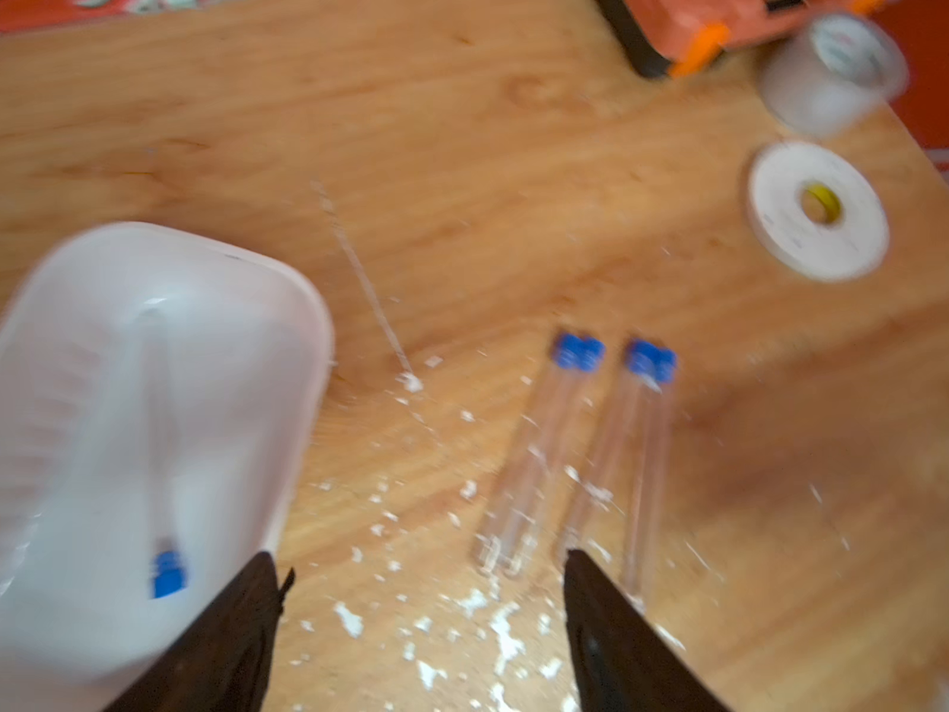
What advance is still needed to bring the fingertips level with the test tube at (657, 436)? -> 16.5 centimeters
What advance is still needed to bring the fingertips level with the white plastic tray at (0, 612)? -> 6.5 centimeters
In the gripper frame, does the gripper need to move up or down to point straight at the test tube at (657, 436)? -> Down
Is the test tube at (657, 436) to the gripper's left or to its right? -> Right
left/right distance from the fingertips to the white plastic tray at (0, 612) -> 22.0 centimeters to the left
